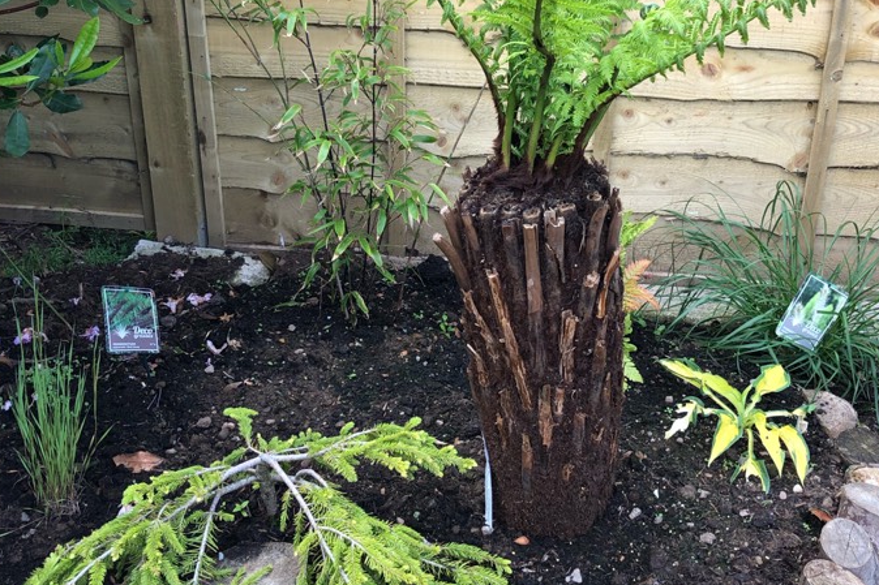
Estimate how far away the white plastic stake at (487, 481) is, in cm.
195.9
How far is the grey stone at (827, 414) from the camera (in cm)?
235.2
